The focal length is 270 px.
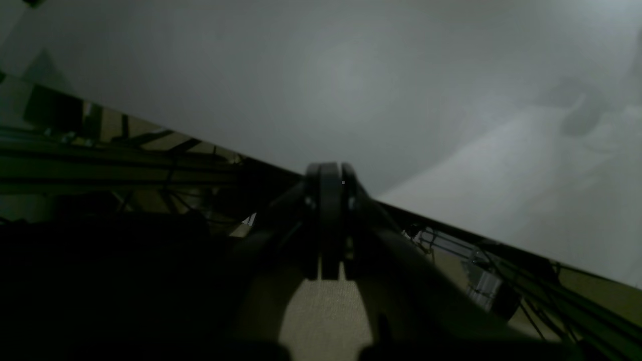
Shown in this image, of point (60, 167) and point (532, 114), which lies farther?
point (60, 167)

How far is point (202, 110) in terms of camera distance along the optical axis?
264 mm

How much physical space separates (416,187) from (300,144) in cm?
10.8

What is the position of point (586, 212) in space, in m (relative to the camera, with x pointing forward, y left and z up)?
(0.201, -0.194, -0.022)

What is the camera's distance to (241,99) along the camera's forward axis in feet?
0.85

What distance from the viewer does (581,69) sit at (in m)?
0.20

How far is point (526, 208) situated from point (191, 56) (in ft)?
1.07

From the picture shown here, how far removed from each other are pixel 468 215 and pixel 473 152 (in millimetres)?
51

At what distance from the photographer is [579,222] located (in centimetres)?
20.2

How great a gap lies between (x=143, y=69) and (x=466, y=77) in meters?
0.30

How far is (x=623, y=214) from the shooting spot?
0.20m

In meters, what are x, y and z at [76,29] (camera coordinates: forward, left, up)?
(0.286, 0.268, 0.165)

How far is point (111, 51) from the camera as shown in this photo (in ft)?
0.91

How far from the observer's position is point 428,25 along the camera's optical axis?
22.8 centimetres

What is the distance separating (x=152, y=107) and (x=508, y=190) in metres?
0.33

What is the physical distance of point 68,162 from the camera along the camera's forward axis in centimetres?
30.2

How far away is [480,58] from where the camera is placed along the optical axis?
0.22m

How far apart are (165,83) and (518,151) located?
0.33 metres

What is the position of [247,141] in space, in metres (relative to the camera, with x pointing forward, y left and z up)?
(0.256, 0.074, 0.039)
